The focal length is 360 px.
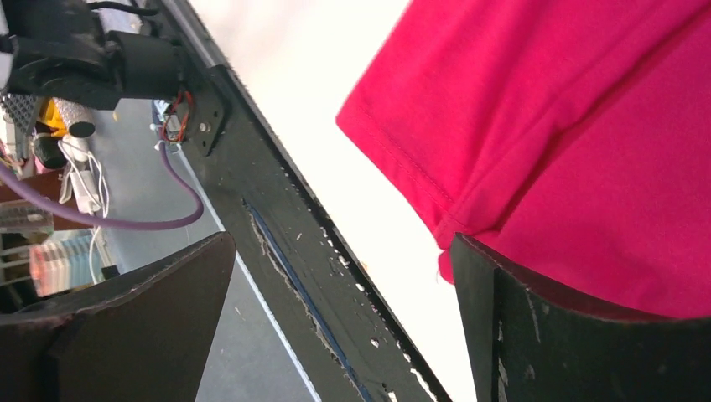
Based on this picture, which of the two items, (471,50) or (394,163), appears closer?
(471,50)

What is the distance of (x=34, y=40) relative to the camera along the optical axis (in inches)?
10.46

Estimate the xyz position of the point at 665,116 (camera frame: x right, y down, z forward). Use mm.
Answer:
(122, -32, 138)

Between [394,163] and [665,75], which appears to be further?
[394,163]

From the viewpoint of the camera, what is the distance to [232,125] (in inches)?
13.50

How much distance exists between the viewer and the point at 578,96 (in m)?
0.15

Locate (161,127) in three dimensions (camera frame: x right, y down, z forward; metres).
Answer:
(-0.237, -0.089, 0.444)

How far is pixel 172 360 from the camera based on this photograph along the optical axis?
101 mm

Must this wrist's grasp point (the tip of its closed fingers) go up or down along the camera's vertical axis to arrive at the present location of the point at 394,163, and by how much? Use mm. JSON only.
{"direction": "up", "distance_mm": 40}

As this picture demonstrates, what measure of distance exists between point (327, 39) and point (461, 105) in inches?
4.49

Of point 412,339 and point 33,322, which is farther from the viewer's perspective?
point 412,339

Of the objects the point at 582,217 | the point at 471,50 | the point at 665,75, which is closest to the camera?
the point at 665,75

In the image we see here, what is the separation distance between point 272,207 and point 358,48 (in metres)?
0.16

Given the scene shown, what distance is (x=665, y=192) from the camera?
0.468 ft

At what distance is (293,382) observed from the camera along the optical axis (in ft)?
1.12

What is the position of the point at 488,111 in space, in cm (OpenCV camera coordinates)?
(6.9, -4.4, 18.2)

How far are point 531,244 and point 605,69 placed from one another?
82 millimetres

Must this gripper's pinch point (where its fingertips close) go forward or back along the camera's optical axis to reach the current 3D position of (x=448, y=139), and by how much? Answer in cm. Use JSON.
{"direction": "forward", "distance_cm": 5.1}

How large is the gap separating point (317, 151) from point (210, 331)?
172 millimetres

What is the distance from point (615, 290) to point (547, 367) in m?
0.12

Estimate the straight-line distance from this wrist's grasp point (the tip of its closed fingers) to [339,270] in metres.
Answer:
0.14

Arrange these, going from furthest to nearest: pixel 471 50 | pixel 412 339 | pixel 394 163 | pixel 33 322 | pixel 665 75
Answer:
1. pixel 412 339
2. pixel 394 163
3. pixel 471 50
4. pixel 665 75
5. pixel 33 322

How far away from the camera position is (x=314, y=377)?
31.7 centimetres

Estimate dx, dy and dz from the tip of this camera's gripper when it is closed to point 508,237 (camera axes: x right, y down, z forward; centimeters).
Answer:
(8.3, 0.1, 2.7)

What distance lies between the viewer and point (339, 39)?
0.800 feet

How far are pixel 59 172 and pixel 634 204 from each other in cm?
88.1

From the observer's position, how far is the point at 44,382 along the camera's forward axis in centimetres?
6.3
